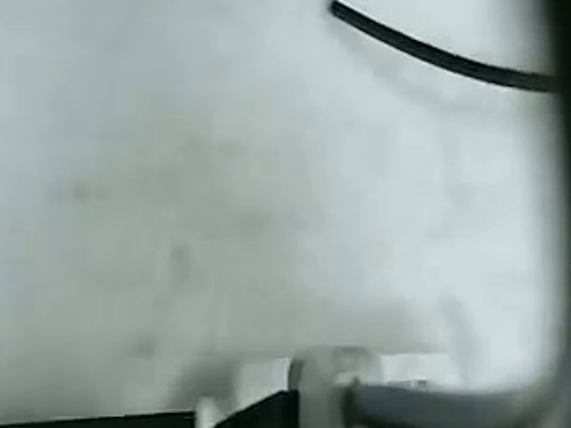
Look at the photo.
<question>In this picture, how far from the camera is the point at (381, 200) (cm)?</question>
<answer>The depth is 21.4 centimetres.</answer>
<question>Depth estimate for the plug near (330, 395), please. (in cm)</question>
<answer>Depth: 12.1 centimetres.</answer>
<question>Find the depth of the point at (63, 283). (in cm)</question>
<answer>The camera is 20.7 centimetres from the point at (63, 283).</answer>
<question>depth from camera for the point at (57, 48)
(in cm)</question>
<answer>That's 22.7 centimetres.</answer>
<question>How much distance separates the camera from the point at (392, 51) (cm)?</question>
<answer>The depth is 22.8 centimetres.</answer>
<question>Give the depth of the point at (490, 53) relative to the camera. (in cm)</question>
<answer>Maybe 22.8 centimetres.</answer>
